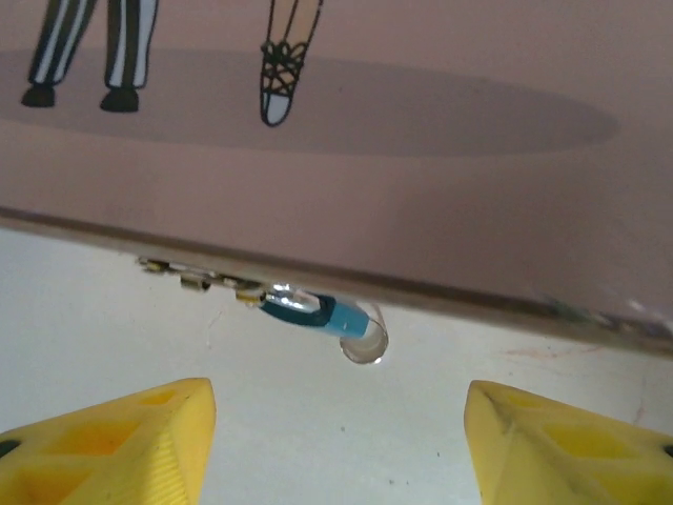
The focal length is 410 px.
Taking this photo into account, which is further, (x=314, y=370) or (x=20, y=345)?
(x=20, y=345)

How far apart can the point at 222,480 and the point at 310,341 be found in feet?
0.192

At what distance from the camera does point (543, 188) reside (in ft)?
0.147

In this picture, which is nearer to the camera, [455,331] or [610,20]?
[610,20]

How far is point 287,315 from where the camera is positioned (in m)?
0.095

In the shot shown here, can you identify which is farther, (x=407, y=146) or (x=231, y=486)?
(x=231, y=486)

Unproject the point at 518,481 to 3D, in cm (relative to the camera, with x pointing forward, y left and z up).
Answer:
(6.9, -3.1, -3.9)

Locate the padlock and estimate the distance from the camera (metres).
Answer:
[317, 311], 0.094 metres

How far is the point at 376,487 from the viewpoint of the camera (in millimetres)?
128

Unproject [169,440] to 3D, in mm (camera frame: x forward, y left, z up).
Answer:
(72, 29, -33)

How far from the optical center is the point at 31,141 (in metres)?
0.065

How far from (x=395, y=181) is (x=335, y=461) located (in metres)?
0.113

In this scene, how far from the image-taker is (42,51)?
0.064 m

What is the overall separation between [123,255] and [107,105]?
0.361 feet

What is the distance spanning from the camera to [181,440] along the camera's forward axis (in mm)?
77

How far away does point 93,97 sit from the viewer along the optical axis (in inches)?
2.42

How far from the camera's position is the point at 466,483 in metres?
0.122

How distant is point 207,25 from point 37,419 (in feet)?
0.579
